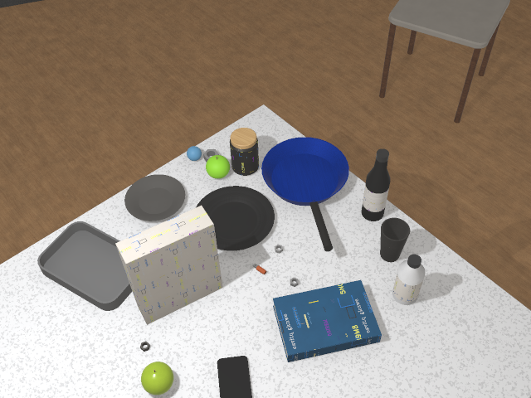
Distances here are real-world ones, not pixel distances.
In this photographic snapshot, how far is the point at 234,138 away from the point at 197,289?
437 millimetres

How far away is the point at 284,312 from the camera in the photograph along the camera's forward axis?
1487 millimetres

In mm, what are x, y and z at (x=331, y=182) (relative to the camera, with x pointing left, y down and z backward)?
(-183, -45, -1774)

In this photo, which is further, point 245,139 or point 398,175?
point 398,175

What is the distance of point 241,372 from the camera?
4.675ft

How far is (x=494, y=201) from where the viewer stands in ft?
8.94

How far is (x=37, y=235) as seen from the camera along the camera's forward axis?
8.743 ft

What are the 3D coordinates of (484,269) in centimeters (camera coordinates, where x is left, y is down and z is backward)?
(-85.6, 27.8, -250.9)

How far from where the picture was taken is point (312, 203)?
5.508 ft

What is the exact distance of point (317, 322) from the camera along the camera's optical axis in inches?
57.78

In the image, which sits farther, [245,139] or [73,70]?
[73,70]

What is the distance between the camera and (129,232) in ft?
5.53

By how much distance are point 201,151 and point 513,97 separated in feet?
6.37

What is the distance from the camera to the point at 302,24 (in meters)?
3.54

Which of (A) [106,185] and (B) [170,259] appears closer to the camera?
(B) [170,259]

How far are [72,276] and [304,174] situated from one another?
677 mm

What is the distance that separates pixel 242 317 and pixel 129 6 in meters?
2.67

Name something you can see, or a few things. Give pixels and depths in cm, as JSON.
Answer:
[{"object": "cup", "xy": [395, 232], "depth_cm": 159.6}, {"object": "book", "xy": [325, 321], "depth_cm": 147.0}]
